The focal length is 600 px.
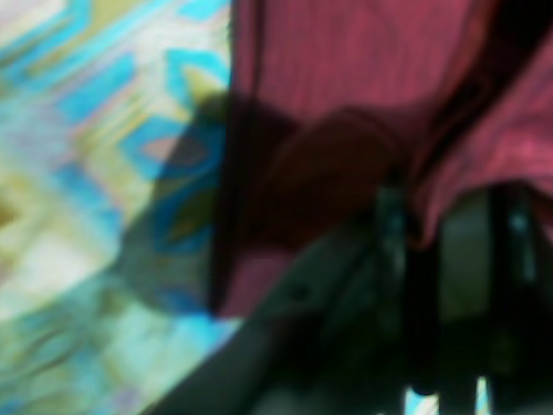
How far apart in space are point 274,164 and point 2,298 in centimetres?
7.1

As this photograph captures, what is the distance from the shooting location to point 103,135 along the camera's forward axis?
0.17 m

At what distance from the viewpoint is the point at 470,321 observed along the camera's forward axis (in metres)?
0.09

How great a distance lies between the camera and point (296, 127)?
17.7 centimetres

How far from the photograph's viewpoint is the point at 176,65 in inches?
6.79

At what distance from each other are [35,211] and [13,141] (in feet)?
0.06

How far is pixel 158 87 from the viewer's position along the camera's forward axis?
6.73 inches

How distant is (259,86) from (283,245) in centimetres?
4.4

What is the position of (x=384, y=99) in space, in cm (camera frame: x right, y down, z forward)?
(3.4, -3.4, 18.9)

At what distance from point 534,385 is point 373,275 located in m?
0.03

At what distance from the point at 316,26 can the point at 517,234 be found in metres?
0.11

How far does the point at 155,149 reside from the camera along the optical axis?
17.0 centimetres

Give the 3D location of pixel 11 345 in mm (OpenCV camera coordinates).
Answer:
(-59, 33, 160)

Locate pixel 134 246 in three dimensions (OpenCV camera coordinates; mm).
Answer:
(-34, 10, 169)

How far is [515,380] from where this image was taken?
0.09m

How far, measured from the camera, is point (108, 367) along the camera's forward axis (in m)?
0.17

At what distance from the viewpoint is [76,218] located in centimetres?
16.4
